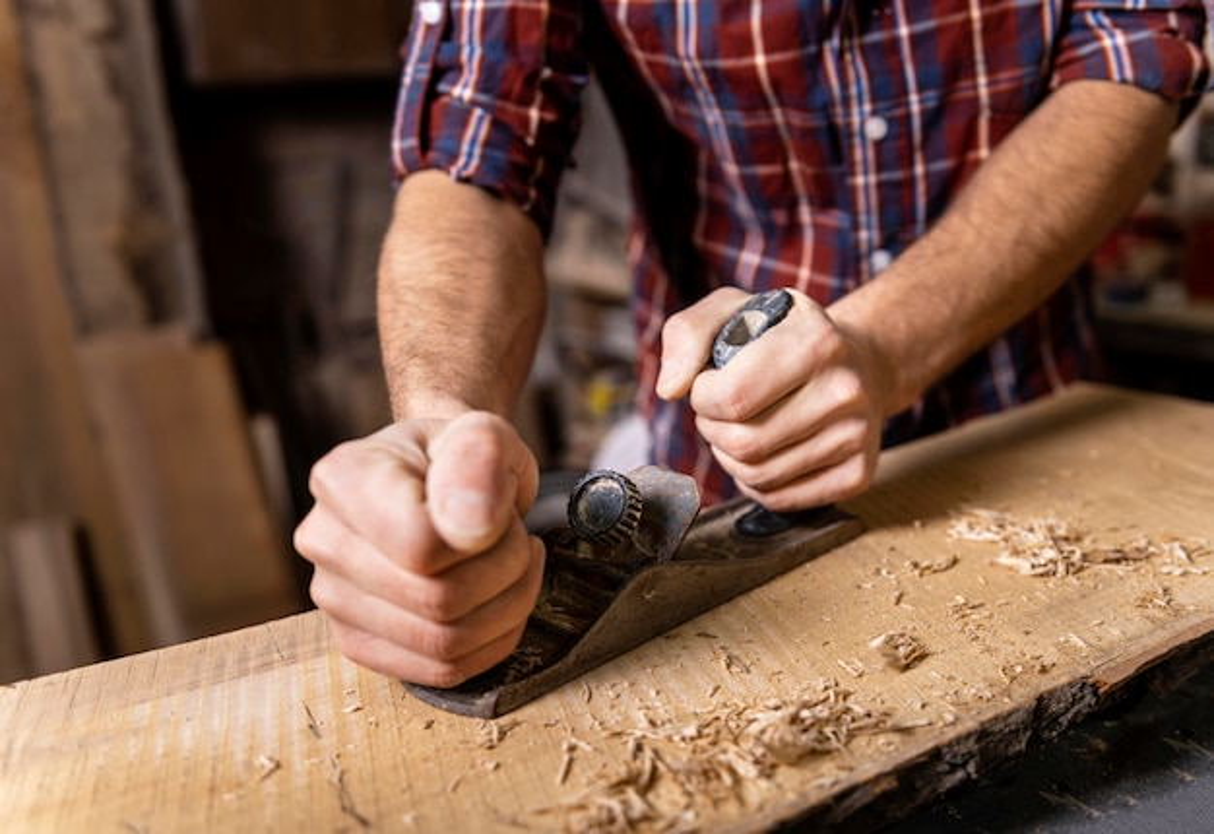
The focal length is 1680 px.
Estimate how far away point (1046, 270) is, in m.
0.870
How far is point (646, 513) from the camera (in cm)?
71.7
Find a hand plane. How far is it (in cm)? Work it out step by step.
Position in the image: (646, 563)
Endpoints: (464, 714), (790, 303)
Apparent span = √((790 - 464)² + (714 - 303)²) = 525 px
Physical span ≈ 22.0 cm
Depth = focal length · physical span / apparent span = 1680 · 22.0 / 525 = 70.4 cm
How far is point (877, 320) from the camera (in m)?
0.814
